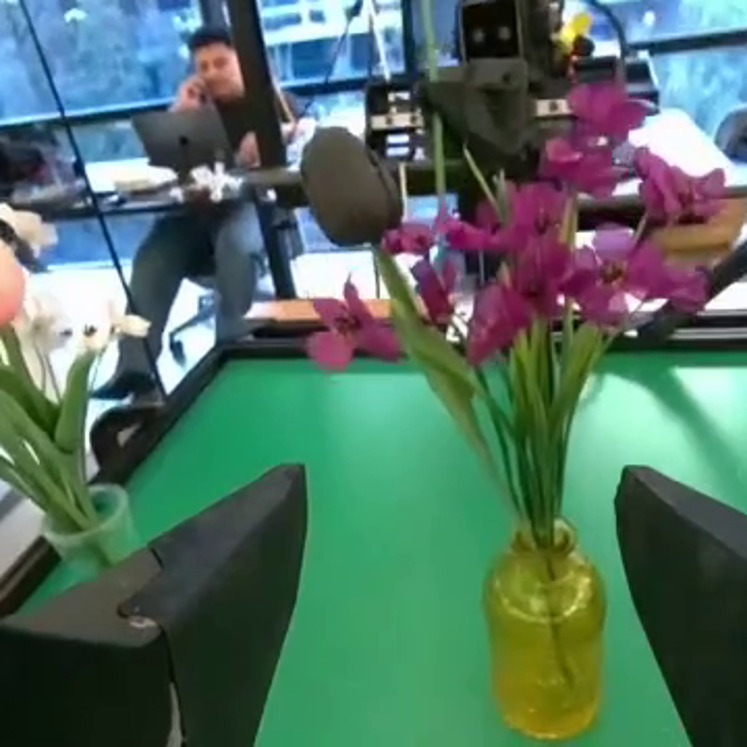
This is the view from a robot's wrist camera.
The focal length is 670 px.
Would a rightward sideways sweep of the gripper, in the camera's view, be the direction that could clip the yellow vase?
yes
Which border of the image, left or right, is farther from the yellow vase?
left
